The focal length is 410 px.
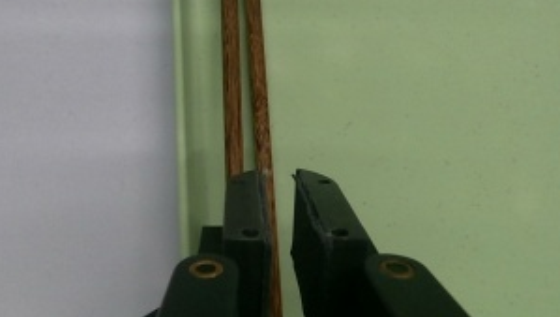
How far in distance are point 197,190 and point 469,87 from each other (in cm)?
11.4

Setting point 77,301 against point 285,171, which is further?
point 285,171

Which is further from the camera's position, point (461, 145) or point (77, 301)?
point (461, 145)

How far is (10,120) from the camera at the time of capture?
12.5 cm

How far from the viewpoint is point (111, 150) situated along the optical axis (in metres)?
0.13

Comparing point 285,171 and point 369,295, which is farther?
point 285,171

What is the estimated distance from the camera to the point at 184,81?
0.14 m

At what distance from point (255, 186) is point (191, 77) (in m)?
0.07

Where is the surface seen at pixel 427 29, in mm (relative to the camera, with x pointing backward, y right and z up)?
(-175, 59, 52)

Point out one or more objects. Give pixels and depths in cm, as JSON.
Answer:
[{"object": "chopsticks", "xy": [255, 70], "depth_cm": 14.9}]

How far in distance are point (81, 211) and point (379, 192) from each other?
3.90 inches

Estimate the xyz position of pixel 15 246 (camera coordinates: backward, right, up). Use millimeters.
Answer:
(-112, -79, -26)

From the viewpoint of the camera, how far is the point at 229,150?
5.39 inches

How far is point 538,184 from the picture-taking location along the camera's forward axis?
160 mm

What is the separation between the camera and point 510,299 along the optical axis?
0.466 feet

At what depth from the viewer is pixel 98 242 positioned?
0.387 feet

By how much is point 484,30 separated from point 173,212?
14.8cm

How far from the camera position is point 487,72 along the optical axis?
0.571 feet
